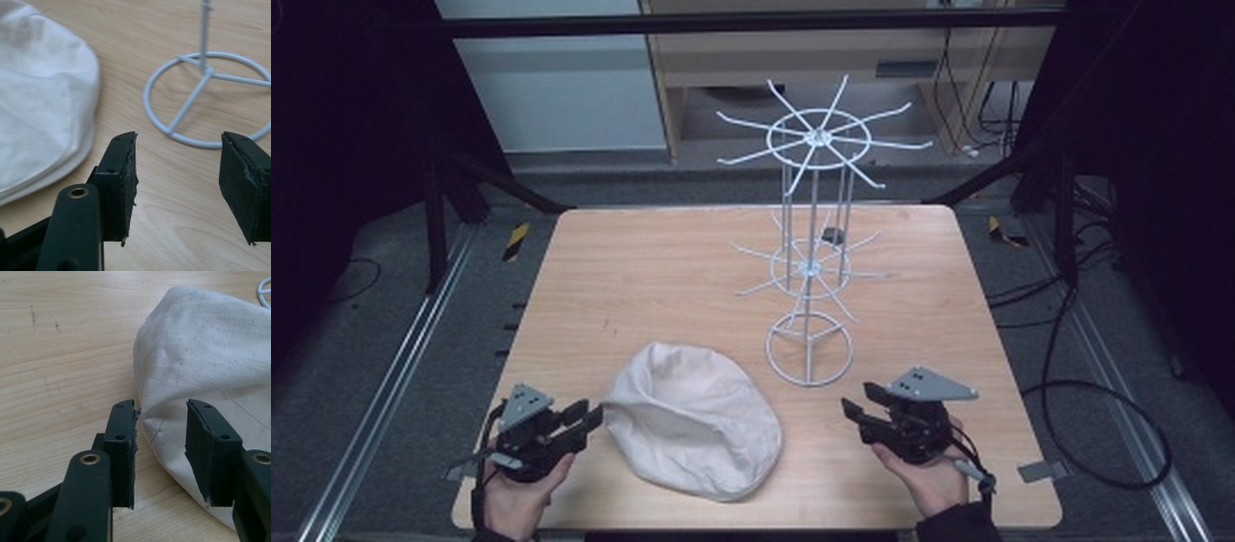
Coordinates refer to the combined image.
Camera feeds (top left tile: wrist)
Query: Can you see whether the spot at pixel (78, 60) or the spot at pixel (232, 233) is farther from the camera?
Result: The spot at pixel (78, 60).
Query: I want to know how far the spot at pixel (25, 63) is from the camera.
Result: 293 millimeters.
Query: How far back from the lens is the spot at pixel (171, 102)?
Result: 246 millimeters.
Query: How far away from the viewer does the spot at pixel (178, 209) sit?
Result: 176 millimeters.
